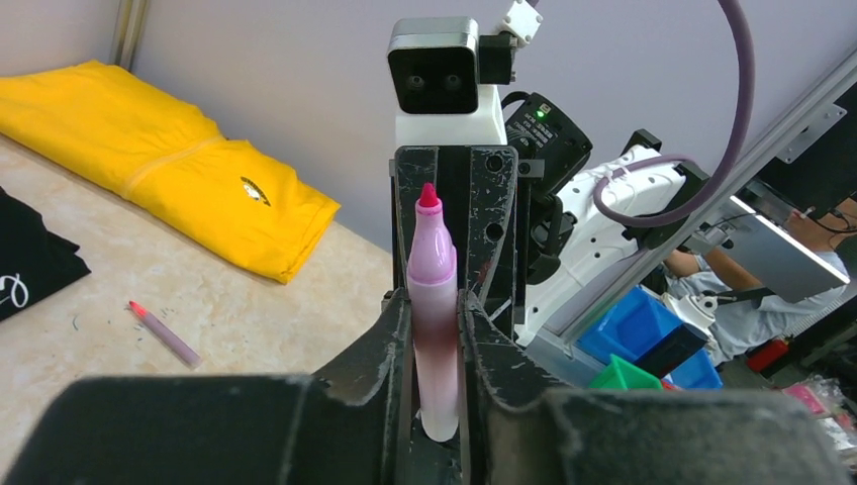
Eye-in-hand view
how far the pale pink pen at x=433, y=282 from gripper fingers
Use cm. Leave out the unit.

2.6

